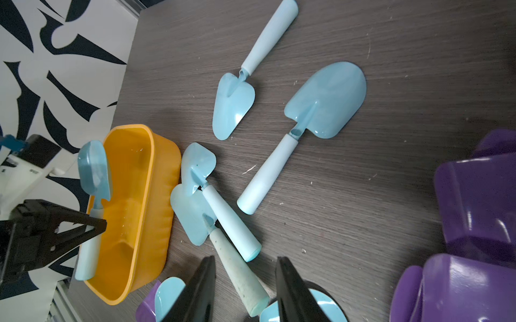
How far is the pale shovel handle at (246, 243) from the fingertips along the camera's axes (x right, y down, z forward)? Express x, y, z in centimeters as the signed offset from the fingertips to it.
(-0.3, 3.8, 11.6)

If the gripper's fingertips are the origin and the axes are the camera's (x right, y down, z forward), what are the blue shovel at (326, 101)'s coordinates in centimeters?
(8.4, -11.2, 9.9)

